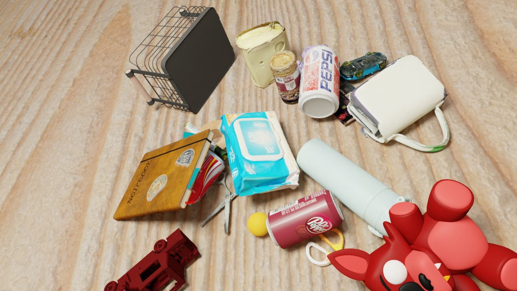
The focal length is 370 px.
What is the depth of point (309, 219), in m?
0.564
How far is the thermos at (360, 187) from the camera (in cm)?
61.3
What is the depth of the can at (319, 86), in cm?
74.5
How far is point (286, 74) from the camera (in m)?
0.758
